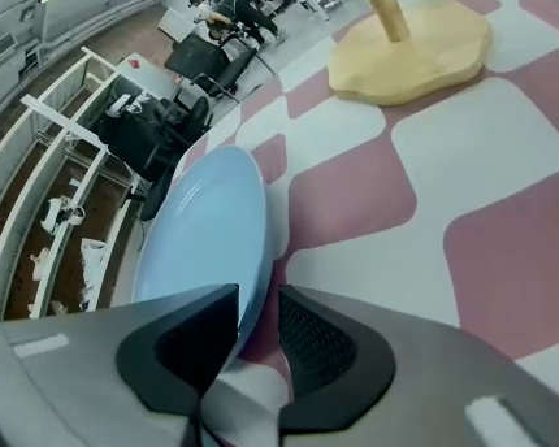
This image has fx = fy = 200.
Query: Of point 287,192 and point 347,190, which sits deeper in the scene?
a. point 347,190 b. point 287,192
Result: b. point 287,192
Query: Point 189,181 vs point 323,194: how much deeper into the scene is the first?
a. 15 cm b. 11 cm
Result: b. 11 cm
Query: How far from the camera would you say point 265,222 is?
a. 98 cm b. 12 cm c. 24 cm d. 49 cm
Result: b. 12 cm
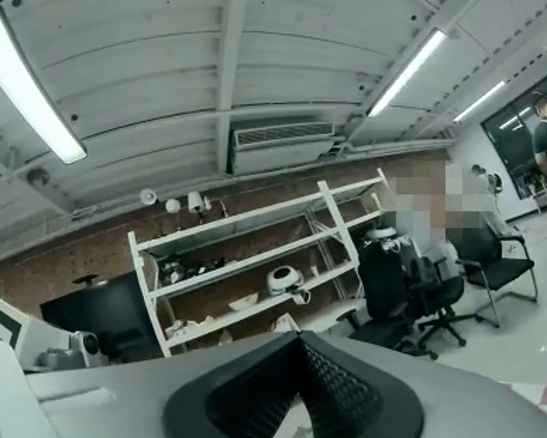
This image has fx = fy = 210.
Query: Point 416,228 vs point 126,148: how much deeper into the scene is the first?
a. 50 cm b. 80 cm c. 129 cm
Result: a. 50 cm
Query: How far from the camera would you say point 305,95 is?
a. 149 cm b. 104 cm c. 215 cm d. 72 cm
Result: c. 215 cm
